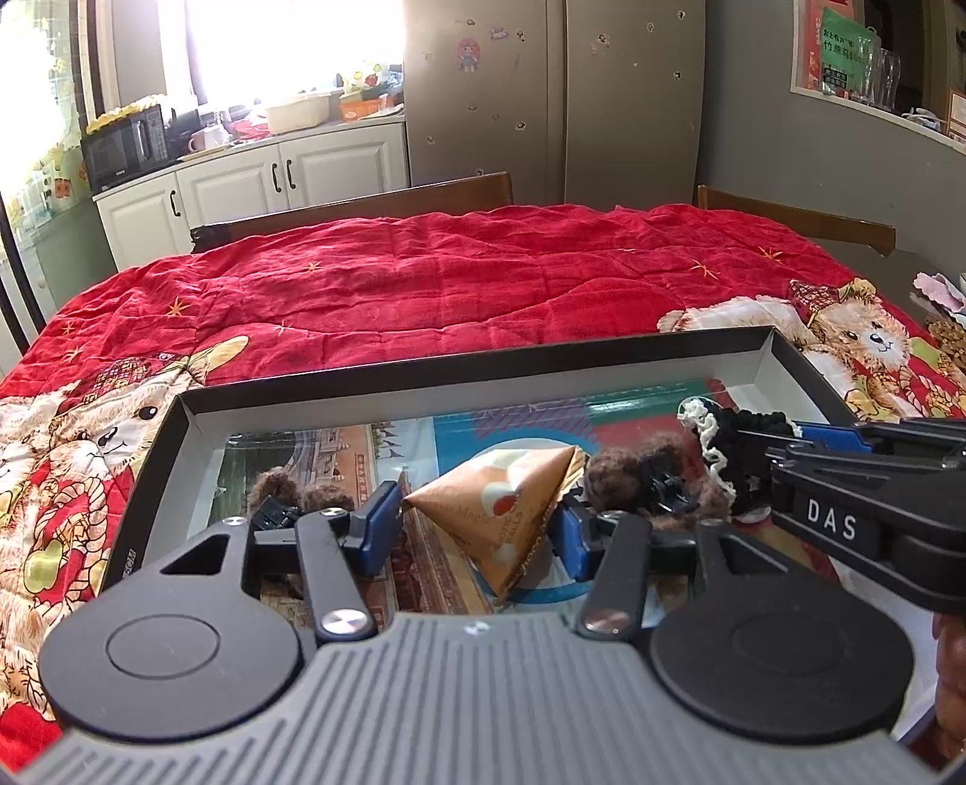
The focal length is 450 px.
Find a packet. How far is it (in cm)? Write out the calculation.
Position in the image: (494, 502)
Edges: (459, 545), (568, 446)
Apparent size = √((568 − 459)² + (545 − 446)²) = 147 px
Actual size ≈ 4.7 cm
Depth = focal length × actual size ÷ apparent size = 450 × 4.7 ÷ 147 = 14.4 cm
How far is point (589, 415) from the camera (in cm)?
21.2
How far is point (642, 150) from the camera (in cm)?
117.8
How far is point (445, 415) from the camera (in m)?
0.214
